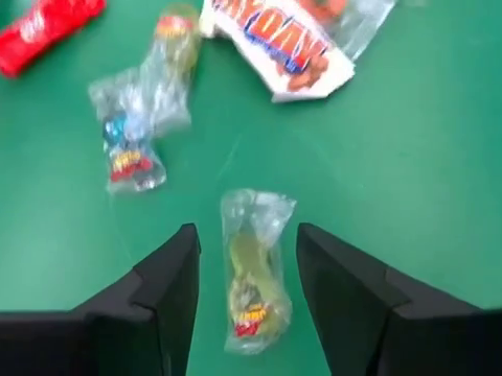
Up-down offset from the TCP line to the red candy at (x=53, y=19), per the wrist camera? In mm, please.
up 82 mm
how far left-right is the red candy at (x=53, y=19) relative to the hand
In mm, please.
left 116 mm
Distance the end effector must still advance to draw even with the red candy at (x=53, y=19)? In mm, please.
~151 mm
